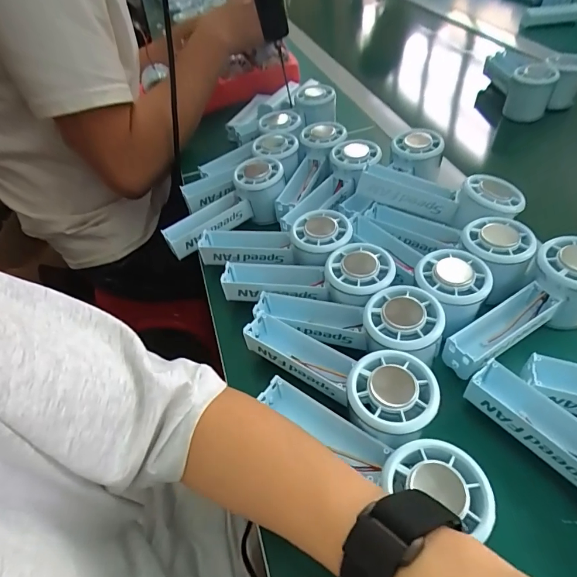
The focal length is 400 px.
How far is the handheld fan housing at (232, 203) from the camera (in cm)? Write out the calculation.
Opposite edges: (176, 257), (283, 167)
True size ≈ 16.0 cm
Apparent size = √((283 - 176)² + (257 - 167)²) = 140 px
Distance = focal length × true size / apparent size = 400 × 16.0 / 140 = 45.7 cm
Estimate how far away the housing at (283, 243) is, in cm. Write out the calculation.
Opposite edges: (200, 238), (351, 237)
True size ≈ 14.7 cm
Apparent size = √((351 - 200)² + (238 - 237)²) = 151 px
Distance = focal length × true size / apparent size = 400 × 14.7 / 151 = 38.9 cm
